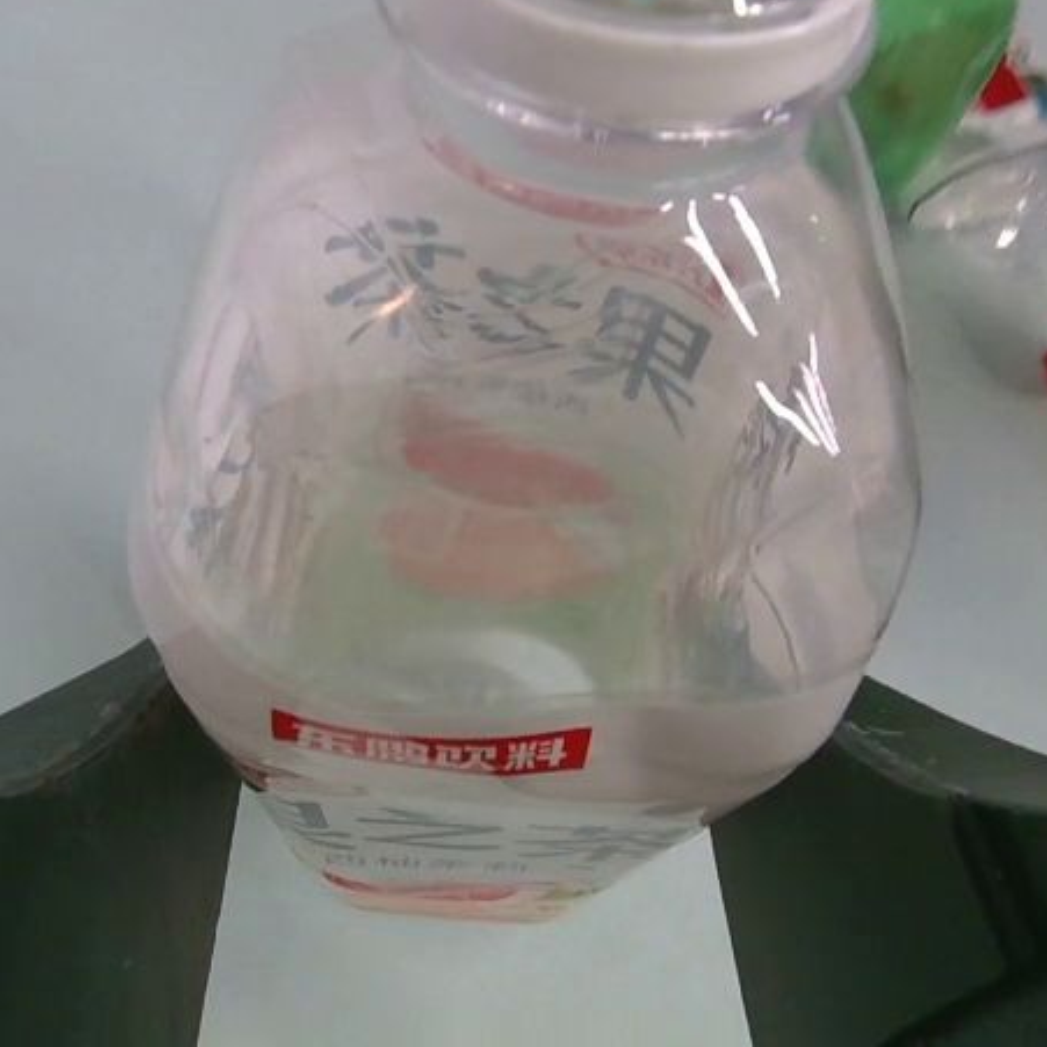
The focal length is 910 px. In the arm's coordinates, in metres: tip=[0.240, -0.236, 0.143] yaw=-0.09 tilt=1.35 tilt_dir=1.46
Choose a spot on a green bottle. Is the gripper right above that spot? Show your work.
Green bottle: at (948, 1)
Going straight down, the gripper lands at: (442, 757)
Offset right in the image ≈ 0.128 m
Offset up in the image ≈ 0.176 m
Image right, in the arm's axes = (cos(yaw), sin(yaw)) = (cos(-0.09), sin(-0.09)) = (0.996, -0.090)
Image up, in the arm's axes = (-sin(yaw), cos(yaw)) = (0.090, 0.996)
Move = offset right × image right + offset up × image up = 0.128 × (0.996, -0.090) + 0.176 × (0.090, 0.996) = (0.143, 0.164) m
Target = tip + move = (0.240, -0.236) + (0.143, 0.164) = (0.383, -0.072) m
Distance to move = √(0.143² + 0.164²) = 0.218 m
Lined up (within 0.02 m)? 0.218 ≥ 0.02, so no
